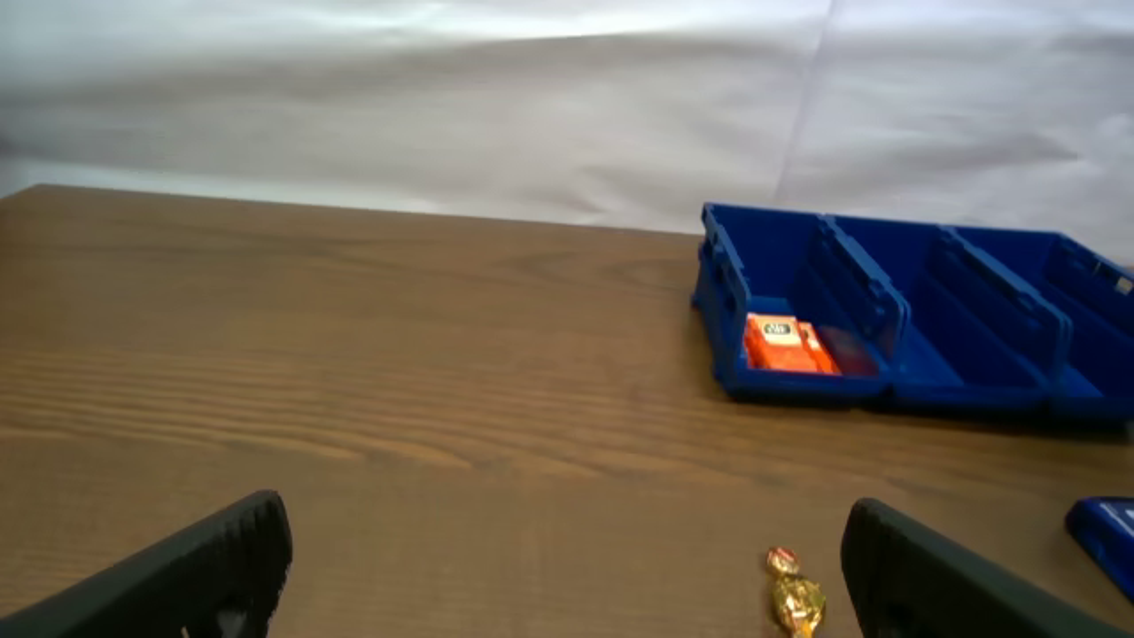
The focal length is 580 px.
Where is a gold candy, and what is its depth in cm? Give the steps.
Position in the image: (798, 594)
Edges: (771, 595), (818, 589)
Apparent span = √((818 - 771)² + (595 - 589)²) = 47 px
Real span ≈ 2.1 cm
Depth = focal length · real span / apparent span = 580 · 2.1 / 47 = 25.9 cm
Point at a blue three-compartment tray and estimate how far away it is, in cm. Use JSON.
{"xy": [970, 318], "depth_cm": 41.6}
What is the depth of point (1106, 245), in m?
0.61
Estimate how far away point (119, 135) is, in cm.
60.2
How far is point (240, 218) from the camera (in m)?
0.58
